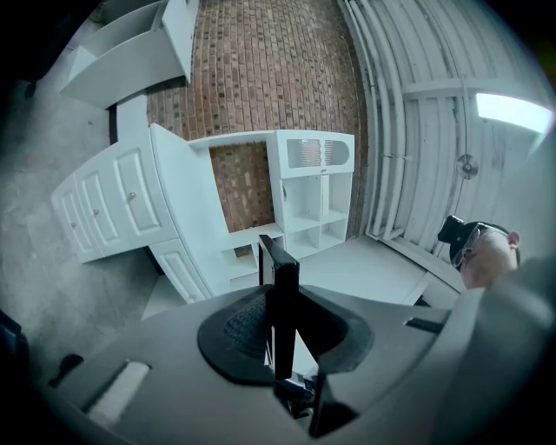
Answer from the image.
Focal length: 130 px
Estimate how far from the lens the spot at pixel (194, 118) is. -> 747 millimeters.
Distance of the spot at pixel (354, 173) from the lens? -> 1413 millimeters.
Let me know the depth of the spot at pixel (244, 182). -> 1065 millimeters.
distance camera the spot at pixel (306, 234) -> 1392 millimeters.
how far away is the spot at pixel (164, 283) from the camera in this shot -> 949 millimeters.
